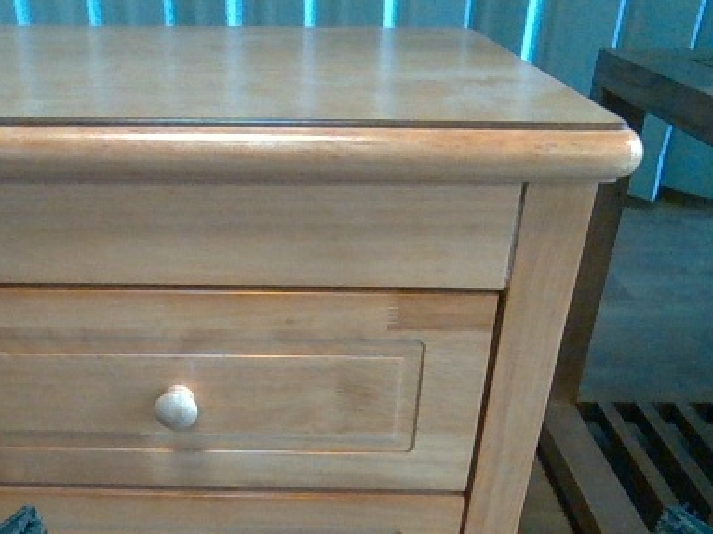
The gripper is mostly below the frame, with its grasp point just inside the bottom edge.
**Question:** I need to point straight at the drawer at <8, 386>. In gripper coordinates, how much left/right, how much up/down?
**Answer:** 6.7 in to the left, 6.7 in down

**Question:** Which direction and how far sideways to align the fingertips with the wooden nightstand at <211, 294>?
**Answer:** 1.7 in to the left

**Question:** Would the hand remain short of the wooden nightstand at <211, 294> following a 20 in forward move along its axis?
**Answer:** No

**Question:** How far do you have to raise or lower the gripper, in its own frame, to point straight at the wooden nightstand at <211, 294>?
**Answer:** 4.3 in down

